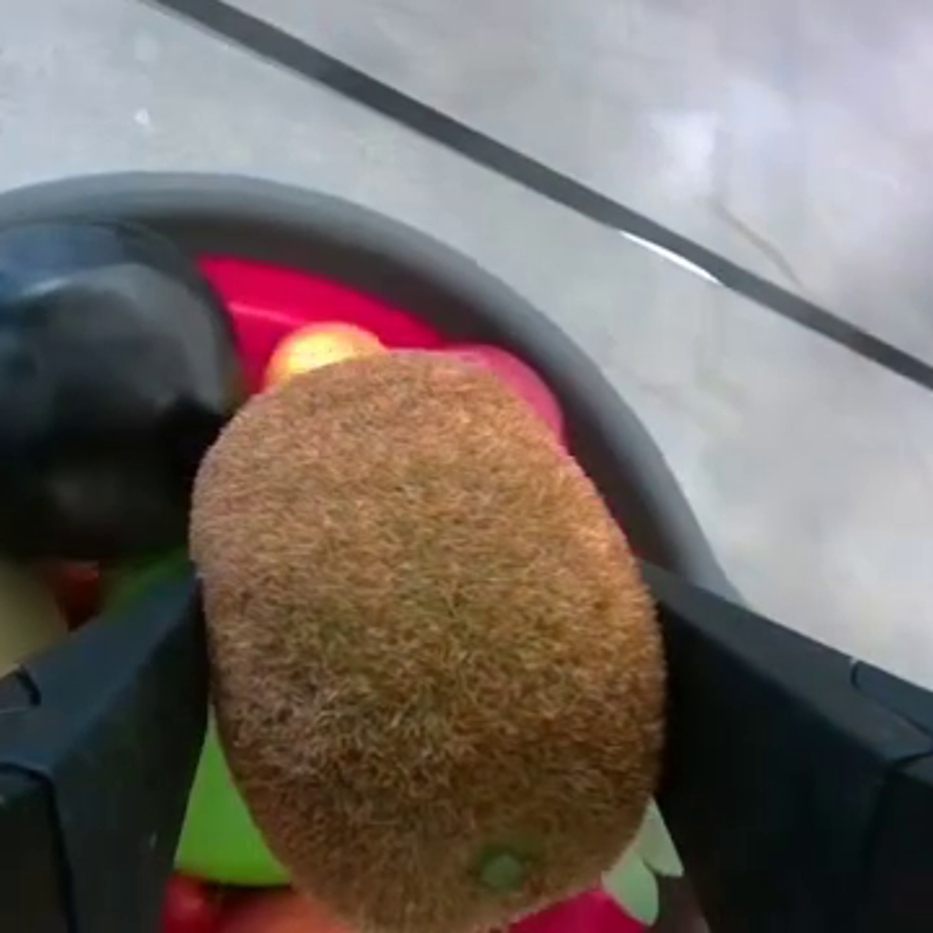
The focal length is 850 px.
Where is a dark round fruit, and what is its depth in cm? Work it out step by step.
Position in the image: (68, 384)
Endpoints: (76, 224), (76, 558)
Apparent span = 558 − 224 = 334 px
Physical span ≈ 5.4 cm
Distance = focal length × physical span / apparent span = 850 × 5.4 / 334 = 13.7 cm
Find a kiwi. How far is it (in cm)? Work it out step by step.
Position in the image: (426, 641)
Endpoints: (212, 663), (654, 608)
Apparent span = √((654 − 212)² + (663 − 608)²) = 445 px
Physical span ≈ 4.7 cm
Distance = focal length × physical span / apparent span = 850 × 4.7 / 445 = 9.0 cm
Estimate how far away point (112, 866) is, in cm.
7.2
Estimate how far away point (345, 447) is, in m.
0.098
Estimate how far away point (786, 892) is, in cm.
7.0
